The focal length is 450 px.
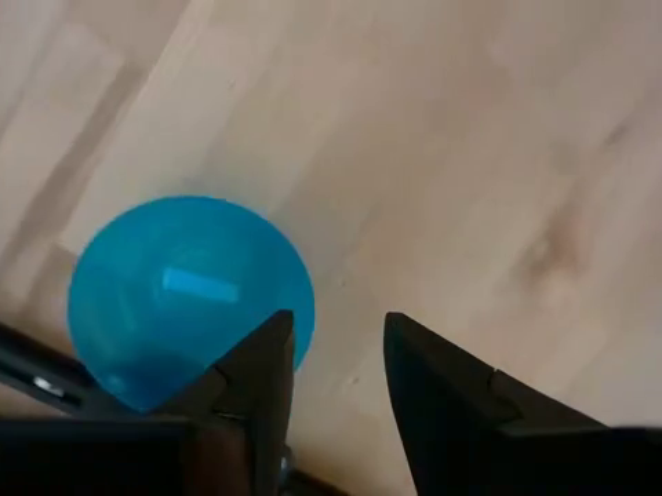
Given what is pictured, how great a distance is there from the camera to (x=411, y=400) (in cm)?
8.7

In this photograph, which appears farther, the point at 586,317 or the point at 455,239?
the point at 586,317

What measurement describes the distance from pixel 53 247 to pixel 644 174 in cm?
35.2

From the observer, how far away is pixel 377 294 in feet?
0.90

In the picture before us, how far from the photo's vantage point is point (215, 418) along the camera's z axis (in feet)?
0.18

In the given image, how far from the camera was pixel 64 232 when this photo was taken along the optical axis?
23.3 centimetres

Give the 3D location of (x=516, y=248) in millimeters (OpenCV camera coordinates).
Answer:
(114, 1, 284)

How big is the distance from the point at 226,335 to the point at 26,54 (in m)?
0.18

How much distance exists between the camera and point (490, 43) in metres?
0.25

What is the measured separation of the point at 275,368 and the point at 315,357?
0.21 m

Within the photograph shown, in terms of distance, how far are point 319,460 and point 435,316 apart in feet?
0.41

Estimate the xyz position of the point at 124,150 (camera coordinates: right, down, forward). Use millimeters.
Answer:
(-109, -52, 229)

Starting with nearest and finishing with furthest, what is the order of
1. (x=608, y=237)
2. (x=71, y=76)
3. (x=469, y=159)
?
1. (x=71, y=76)
2. (x=469, y=159)
3. (x=608, y=237)

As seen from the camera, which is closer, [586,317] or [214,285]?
[214,285]

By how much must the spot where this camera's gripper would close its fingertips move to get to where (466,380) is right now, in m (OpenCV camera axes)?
(0.020, 0.001, -0.038)

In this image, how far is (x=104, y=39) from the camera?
0.21 meters

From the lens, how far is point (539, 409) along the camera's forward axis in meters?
0.06

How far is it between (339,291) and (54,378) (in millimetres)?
171

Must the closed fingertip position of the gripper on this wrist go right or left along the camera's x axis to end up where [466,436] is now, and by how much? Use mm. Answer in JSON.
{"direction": "right", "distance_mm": 18}

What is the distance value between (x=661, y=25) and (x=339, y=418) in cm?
29.8

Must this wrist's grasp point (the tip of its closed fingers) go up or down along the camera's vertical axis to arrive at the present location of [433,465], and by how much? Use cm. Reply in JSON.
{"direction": "down", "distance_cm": 1.7}

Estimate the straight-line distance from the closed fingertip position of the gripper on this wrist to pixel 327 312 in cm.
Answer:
16.4

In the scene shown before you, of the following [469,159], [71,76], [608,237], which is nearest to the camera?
[71,76]

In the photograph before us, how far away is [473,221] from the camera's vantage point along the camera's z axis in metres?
0.28

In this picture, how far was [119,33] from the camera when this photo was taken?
0.706 feet

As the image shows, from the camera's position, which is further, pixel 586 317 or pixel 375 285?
pixel 586 317

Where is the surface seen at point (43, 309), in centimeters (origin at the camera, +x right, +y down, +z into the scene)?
(-16.4, 3.5, 24.1)
